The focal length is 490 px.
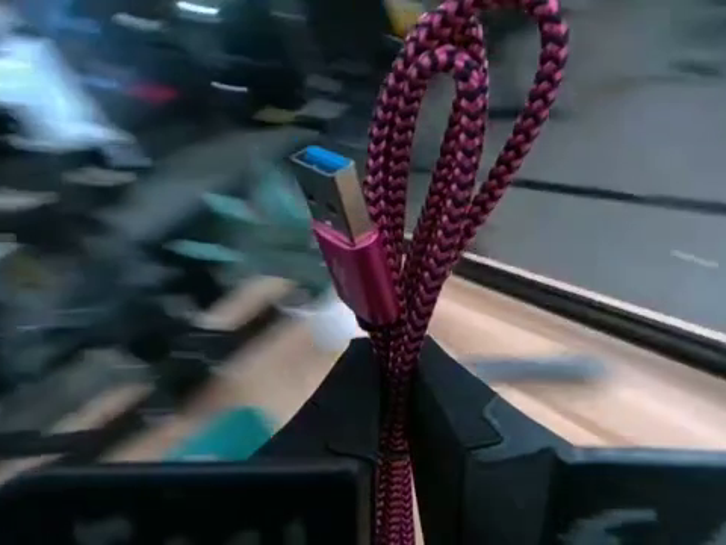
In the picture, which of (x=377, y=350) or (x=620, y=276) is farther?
(x=620, y=276)

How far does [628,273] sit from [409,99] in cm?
189.0

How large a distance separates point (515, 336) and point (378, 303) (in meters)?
0.464

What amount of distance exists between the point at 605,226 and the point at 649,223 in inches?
6.05

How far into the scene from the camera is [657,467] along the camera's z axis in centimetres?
3.5

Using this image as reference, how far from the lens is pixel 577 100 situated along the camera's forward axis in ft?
9.886

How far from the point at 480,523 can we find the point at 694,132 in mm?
2693

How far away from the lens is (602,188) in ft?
7.239

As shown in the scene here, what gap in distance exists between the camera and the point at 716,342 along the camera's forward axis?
0.415 meters

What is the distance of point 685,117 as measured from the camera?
236.1 centimetres

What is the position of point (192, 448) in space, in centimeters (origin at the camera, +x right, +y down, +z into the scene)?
(-14.9, 15.3, 41.7)

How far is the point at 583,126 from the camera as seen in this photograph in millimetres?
2750

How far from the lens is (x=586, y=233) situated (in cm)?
200.1

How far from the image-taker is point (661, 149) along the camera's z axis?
2.247m

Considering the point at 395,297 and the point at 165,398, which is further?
the point at 165,398

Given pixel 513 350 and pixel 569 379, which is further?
pixel 513 350

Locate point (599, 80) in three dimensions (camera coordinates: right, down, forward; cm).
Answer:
(136.0, -110.3, 286.9)
